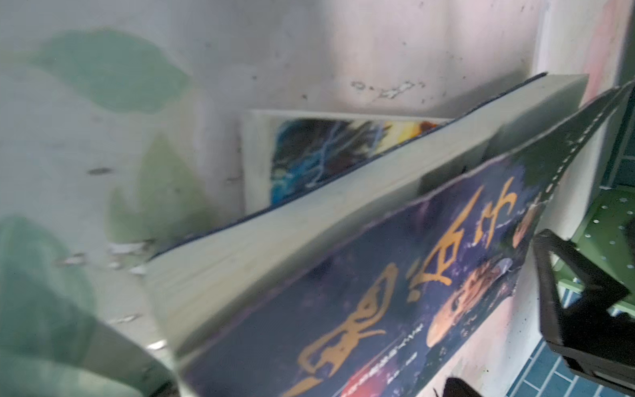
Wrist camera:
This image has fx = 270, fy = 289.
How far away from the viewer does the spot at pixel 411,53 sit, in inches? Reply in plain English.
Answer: The camera is separated from the spot at pixel 411,53 by 4.5 in.
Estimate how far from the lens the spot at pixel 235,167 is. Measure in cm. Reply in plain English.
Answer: The spot at pixel 235,167 sits 8.2 cm from the camera.
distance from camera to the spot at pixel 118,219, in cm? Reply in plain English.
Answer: From the viewpoint of this photo, the spot at pixel 118,219 is 6.7 cm away.
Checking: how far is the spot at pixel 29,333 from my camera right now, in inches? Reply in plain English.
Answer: In this image, the depth of the spot at pixel 29,333 is roughly 2.4 in.
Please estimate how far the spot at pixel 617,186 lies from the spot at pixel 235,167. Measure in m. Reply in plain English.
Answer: Between the spot at pixel 617,186 and the spot at pixel 235,167, the distance is 0.677 m.
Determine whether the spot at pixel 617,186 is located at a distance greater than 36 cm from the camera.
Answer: yes
